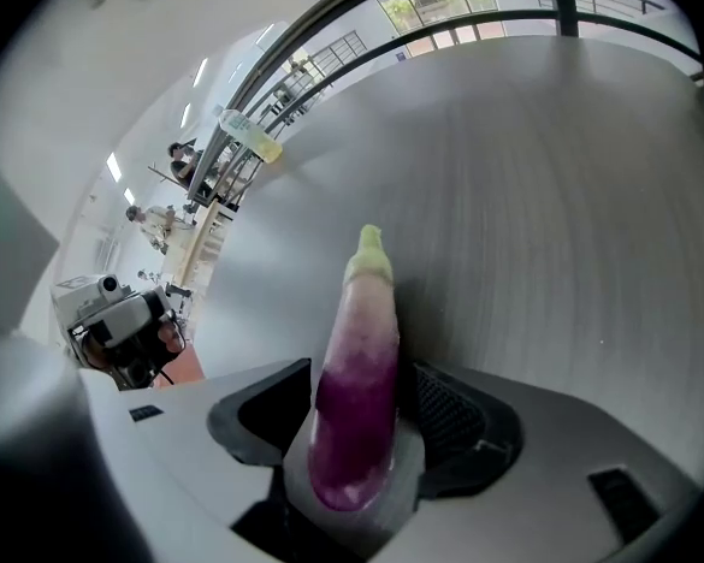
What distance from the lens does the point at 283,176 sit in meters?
0.319

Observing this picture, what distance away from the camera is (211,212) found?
1267 millimetres

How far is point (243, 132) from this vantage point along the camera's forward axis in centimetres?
33.8

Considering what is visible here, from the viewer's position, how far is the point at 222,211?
1.391 m

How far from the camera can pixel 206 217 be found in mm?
1252

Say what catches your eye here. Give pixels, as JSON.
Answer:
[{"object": "eggplant", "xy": [360, 368]}]

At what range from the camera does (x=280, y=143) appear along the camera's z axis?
442 mm

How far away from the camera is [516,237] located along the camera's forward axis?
0.267 feet
